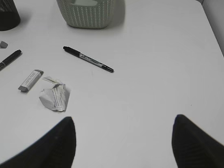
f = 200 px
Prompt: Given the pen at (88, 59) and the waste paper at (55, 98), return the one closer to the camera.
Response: waste paper

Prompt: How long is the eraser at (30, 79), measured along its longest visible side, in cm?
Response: 5.7

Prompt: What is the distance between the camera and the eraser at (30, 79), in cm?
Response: 40.9

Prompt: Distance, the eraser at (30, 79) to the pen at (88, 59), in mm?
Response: 130

